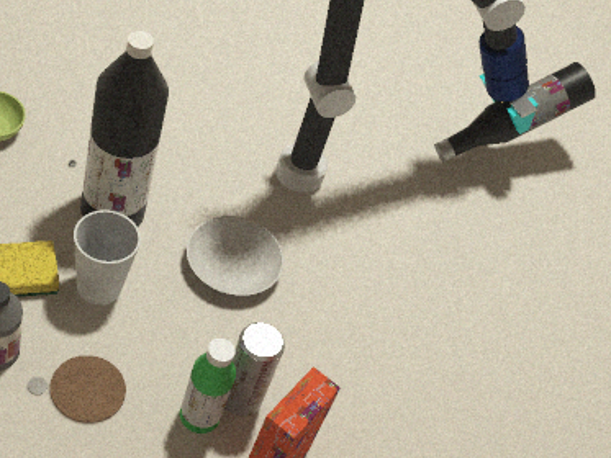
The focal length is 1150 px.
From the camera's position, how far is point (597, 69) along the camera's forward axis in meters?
1.96

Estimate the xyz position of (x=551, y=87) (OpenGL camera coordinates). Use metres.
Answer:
(0.345, 0.200, -1.679)

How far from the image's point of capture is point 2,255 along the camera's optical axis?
1.42 meters

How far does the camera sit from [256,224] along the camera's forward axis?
154.9cm

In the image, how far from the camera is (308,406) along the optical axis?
4.041ft

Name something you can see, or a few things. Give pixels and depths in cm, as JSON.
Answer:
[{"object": "can", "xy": [254, 367], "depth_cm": 129.9}, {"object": "coaster", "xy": [87, 388], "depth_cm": 135.5}]

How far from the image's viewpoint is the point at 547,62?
6.361 ft

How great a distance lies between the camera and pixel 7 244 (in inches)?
56.29

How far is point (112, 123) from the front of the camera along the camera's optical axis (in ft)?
4.44

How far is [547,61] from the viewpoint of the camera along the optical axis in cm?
194.1
